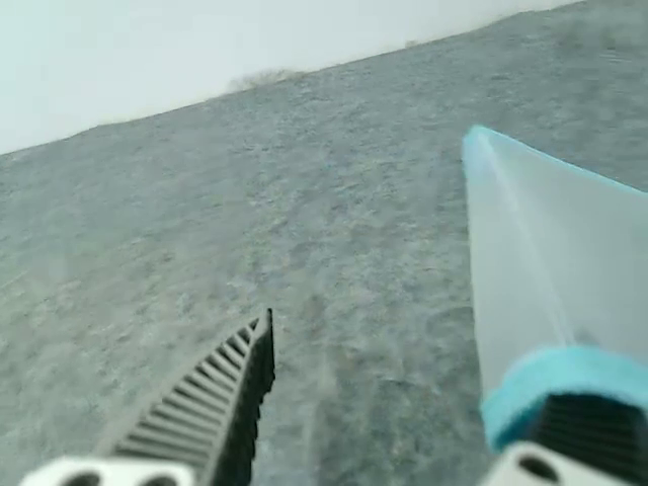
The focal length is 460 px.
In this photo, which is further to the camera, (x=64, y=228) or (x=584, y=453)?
(x=64, y=228)

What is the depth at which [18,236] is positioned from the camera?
11.99 inches

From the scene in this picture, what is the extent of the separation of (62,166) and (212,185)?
131 mm

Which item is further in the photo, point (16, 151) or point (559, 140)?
point (16, 151)

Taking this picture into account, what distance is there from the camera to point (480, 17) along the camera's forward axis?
41.2 centimetres

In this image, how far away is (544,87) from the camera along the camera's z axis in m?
0.321

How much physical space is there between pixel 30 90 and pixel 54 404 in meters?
0.263

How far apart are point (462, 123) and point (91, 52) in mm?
287

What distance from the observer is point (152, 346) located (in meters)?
0.235

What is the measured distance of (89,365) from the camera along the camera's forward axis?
234 millimetres

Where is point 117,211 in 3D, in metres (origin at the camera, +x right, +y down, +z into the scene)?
(-0.136, -0.021, 0.307)

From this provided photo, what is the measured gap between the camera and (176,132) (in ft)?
1.176

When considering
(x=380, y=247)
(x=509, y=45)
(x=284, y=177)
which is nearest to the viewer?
(x=380, y=247)

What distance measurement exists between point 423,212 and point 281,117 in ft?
0.496

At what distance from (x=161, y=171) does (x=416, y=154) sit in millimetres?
179

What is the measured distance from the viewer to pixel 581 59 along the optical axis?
33.8 cm

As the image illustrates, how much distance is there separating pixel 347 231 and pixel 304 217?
0.099 feet

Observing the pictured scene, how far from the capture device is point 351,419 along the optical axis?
0.186m

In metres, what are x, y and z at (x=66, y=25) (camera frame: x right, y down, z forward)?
(-0.191, -0.162, 0.341)

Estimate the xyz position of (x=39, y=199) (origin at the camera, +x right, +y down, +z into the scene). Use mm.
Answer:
(-201, -31, 327)

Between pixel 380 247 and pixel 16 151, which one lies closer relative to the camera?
pixel 380 247

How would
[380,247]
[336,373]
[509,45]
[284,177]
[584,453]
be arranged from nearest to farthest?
[584,453], [336,373], [380,247], [284,177], [509,45]

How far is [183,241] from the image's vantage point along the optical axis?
0.919 feet
